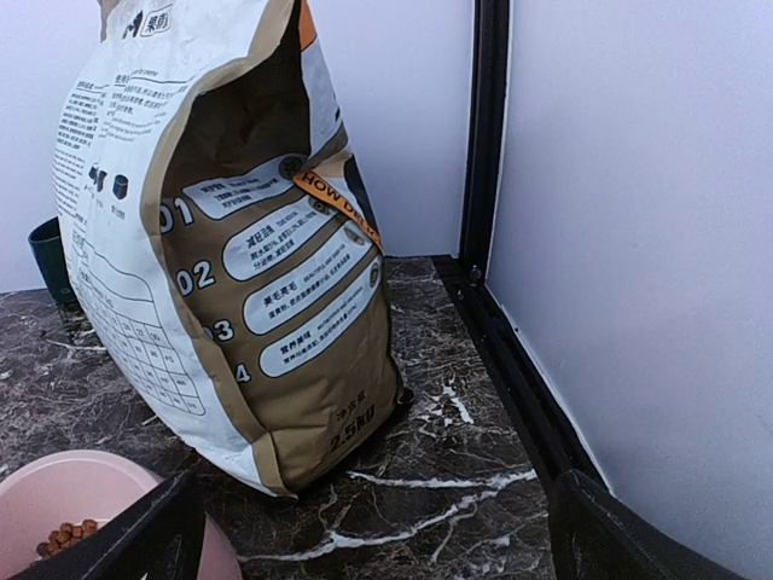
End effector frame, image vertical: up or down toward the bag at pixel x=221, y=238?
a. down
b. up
b
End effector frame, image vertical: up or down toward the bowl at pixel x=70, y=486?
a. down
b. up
a
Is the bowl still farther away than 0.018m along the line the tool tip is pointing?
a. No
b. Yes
b
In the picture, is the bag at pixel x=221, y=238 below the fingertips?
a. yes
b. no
b
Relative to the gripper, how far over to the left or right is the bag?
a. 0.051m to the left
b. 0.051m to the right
a
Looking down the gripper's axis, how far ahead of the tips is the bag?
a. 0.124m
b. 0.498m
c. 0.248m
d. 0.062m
d
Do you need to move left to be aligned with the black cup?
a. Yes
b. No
a
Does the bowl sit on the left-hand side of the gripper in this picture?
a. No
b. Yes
b
